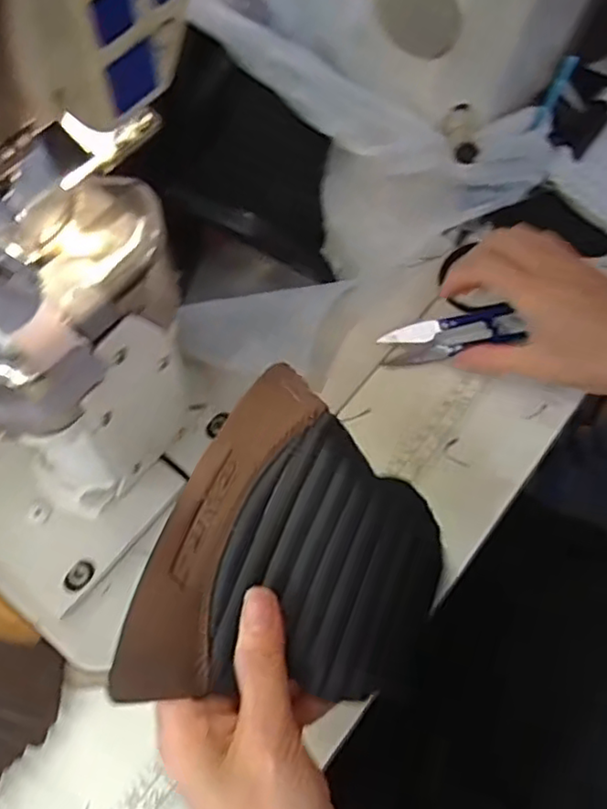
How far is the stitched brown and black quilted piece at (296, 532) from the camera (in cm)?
28.3
